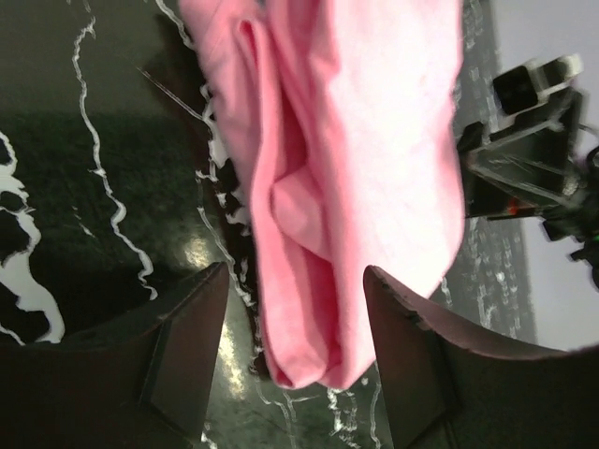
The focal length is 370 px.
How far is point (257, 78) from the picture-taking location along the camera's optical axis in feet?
0.522

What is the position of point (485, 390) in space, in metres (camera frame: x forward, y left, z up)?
(0.054, -0.028, -0.024)

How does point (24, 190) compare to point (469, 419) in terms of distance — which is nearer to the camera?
point (469, 419)

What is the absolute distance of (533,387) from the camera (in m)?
0.047

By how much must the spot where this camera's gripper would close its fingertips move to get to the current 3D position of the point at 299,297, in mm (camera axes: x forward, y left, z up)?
(41, -1, -17)

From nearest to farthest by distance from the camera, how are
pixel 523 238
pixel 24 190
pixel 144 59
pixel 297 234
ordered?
pixel 24 190 < pixel 144 59 < pixel 297 234 < pixel 523 238

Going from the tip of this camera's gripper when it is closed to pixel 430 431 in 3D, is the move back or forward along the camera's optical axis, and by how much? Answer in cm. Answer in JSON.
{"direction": "back", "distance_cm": 7.2}

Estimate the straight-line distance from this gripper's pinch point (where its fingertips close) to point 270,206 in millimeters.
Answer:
43

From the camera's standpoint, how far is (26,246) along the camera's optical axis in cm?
11.7

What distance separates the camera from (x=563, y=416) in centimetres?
4.3

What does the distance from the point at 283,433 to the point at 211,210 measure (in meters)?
0.126

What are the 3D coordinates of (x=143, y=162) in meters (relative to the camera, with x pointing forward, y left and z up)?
(0.147, 0.064, 0.027)

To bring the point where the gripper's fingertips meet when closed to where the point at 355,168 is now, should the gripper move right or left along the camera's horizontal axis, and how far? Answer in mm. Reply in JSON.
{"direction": "right", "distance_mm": 28}

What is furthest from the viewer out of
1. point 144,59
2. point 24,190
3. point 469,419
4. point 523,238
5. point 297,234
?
point 523,238

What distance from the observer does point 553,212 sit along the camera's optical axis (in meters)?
0.327

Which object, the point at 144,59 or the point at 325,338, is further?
the point at 325,338

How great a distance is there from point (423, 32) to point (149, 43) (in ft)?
0.505

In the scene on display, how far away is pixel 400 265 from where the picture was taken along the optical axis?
8.24 inches

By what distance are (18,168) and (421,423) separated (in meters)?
0.139

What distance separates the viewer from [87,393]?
55 millimetres

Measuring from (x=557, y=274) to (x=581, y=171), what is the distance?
43.3cm

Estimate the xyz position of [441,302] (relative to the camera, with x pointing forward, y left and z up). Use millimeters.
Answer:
(360, -139, -74)

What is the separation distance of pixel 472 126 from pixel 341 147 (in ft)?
0.859

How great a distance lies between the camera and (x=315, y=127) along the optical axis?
163 mm

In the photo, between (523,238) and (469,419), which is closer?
(469,419)

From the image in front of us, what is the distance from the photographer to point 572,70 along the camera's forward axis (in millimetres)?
328

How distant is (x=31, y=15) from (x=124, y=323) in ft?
0.369
